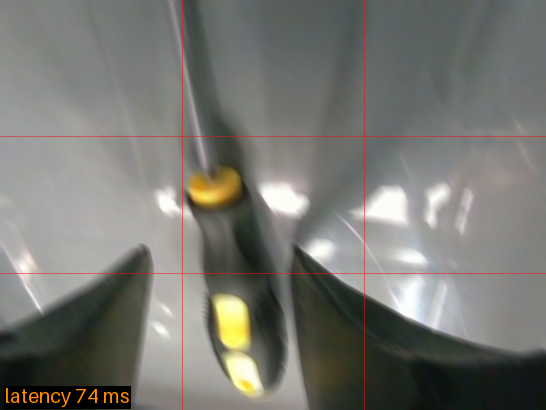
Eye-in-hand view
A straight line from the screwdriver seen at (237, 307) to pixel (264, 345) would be 0.02 metres long.
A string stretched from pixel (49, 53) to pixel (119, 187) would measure 0.05 metres.
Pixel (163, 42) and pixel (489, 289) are 0.14 metres apart.
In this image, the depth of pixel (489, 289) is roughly 0.16 metres.
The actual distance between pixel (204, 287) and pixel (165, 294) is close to 0.02 metres.
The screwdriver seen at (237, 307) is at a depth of 0.14 metres.
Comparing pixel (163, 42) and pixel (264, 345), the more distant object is pixel (264, 345).
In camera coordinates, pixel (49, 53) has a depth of 0.12 metres.
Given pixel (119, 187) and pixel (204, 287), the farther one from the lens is pixel (204, 287).
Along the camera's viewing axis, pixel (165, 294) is 0.19 metres out.
